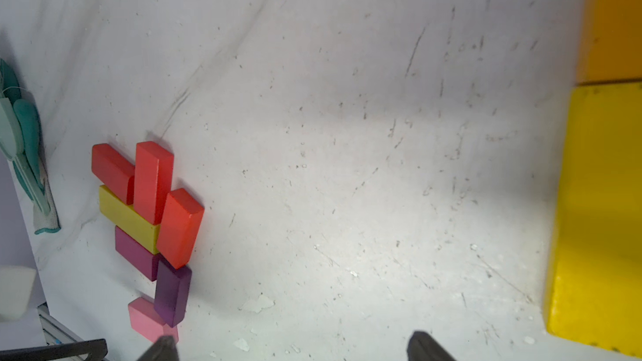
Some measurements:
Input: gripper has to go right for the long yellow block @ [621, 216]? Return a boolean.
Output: True
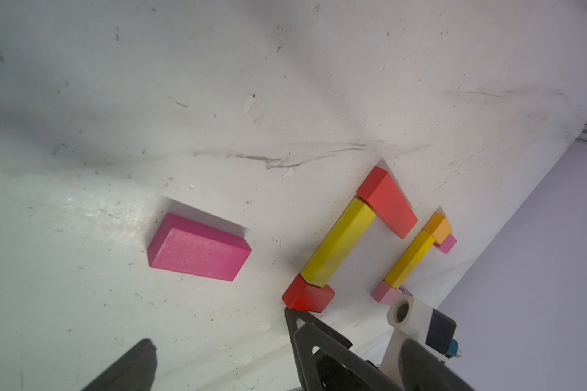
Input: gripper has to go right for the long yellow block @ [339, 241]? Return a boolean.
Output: True
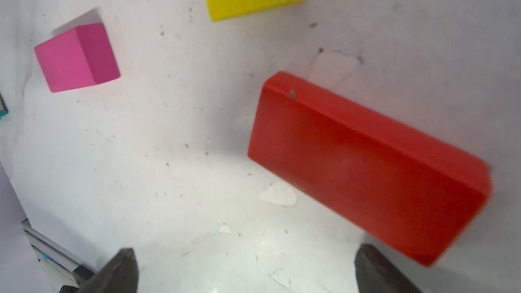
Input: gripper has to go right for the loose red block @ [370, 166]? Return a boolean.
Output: True
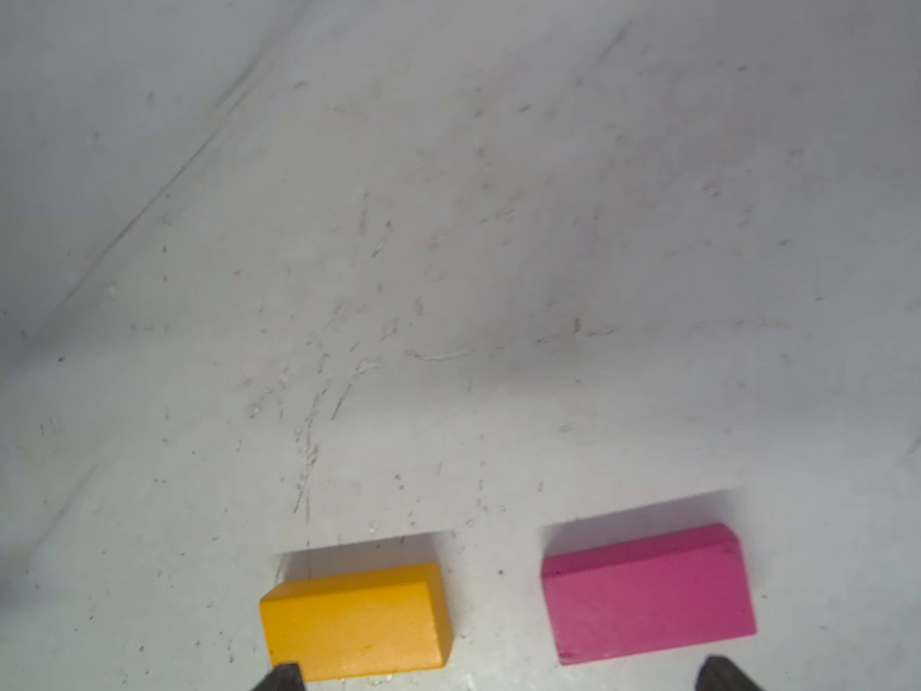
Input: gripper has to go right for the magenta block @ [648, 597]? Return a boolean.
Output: True
